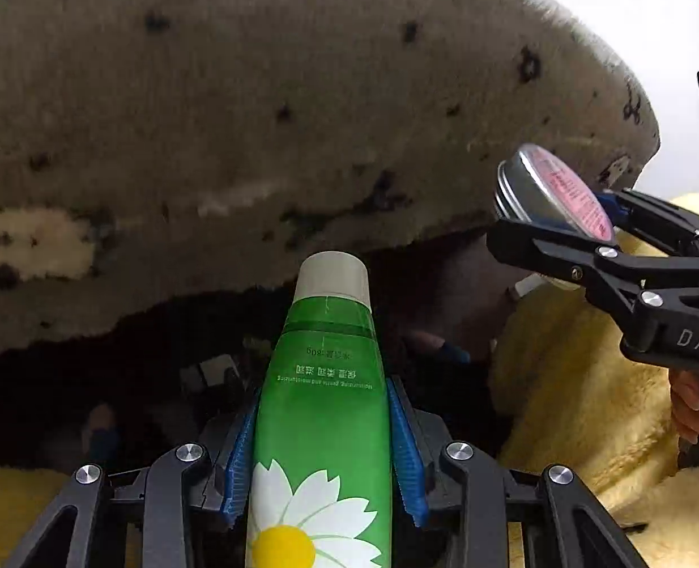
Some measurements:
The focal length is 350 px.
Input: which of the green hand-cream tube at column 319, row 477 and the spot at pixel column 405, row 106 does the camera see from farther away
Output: The spot at pixel column 405, row 106.
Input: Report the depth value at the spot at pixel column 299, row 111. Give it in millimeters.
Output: 129 millimeters.
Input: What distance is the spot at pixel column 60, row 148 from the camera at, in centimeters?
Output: 8.3 centimeters.
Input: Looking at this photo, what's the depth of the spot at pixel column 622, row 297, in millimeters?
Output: 82 millimeters.
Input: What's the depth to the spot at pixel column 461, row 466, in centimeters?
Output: 7.0 centimeters.
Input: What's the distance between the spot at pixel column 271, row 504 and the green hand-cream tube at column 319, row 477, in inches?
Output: 0.6 inches.
